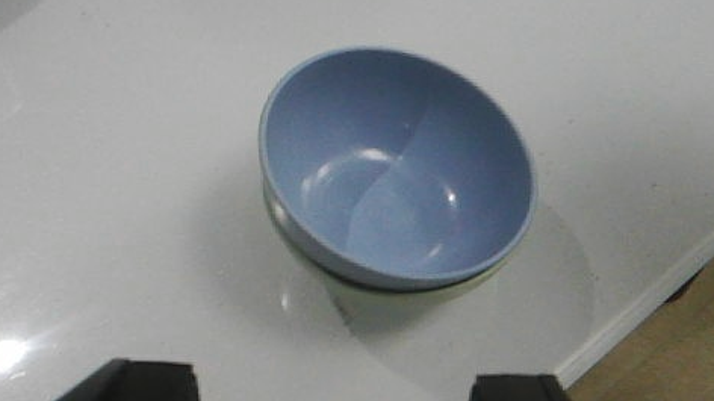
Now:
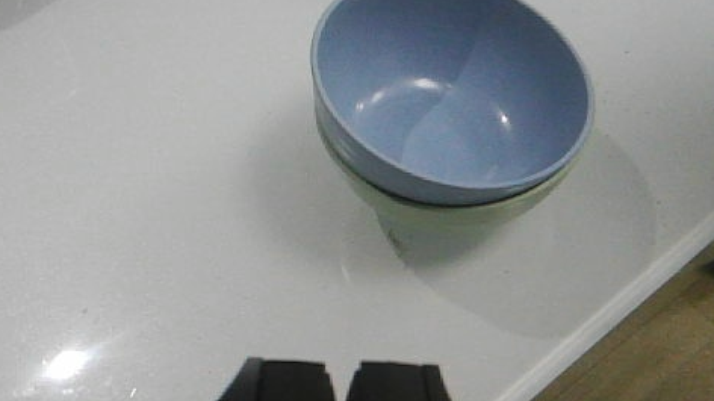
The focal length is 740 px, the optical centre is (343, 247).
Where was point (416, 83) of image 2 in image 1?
[364, 154]
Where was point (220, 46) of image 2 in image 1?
[168, 94]
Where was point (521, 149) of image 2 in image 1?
[465, 223]
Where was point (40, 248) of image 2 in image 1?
out of view
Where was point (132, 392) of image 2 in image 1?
out of view
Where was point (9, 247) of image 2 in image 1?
out of view
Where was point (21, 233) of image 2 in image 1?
out of view
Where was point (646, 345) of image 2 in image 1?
hidden
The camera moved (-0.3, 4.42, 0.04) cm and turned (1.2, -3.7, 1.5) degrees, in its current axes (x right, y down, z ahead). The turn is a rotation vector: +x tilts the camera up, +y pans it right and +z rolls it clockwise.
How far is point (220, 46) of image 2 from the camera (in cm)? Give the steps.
In image 1: (168, 94)
Lens distortion: small
Corrected for the turn = (168, 94) rotated by (-1.2, 3.7, -1.5) degrees = (215, 116)
Disparity in y = 116 - 46 = 70 px
Pixels from centre = 116 - 247 = -131 px
Depth = (focal length * move down - pixels from centre * move ahead) / disparity = (740 * 4.42 - (-131) * 0.04) / 70 = (3270.8 - (-5.24)) / 70 = 3276.04 / 70 = 46.8 cm
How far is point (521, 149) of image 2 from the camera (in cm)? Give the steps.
In image 1: (465, 223)
Lens distortion: small
Corrected for the turn = (465, 223) rotated by (-1.2, 3.7, -1.5) degrees = (514, 234)
Disparity in y = 234 - 149 = 85 px
Pixels from centre = 234 - 247 = -13 px
Depth = (focal length * move down - pixels from centre * move ahead) / disparity = (740 * 4.42 - (-13) * 0.04) / 85 = (3270.8 - (-0.52)) / 85 = 3271.32 / 85 = 38.5 cm
